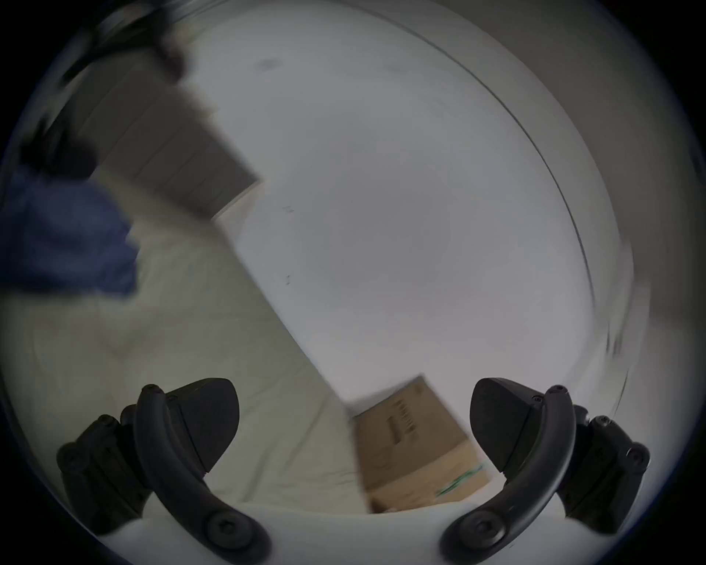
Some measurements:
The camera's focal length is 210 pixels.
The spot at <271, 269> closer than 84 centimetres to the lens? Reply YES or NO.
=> NO
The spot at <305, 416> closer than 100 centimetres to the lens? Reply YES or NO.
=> YES
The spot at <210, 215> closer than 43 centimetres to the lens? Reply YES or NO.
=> NO
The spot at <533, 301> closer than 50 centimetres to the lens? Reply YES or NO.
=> NO
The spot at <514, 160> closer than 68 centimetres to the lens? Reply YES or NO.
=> NO
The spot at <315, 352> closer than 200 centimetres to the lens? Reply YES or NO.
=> YES
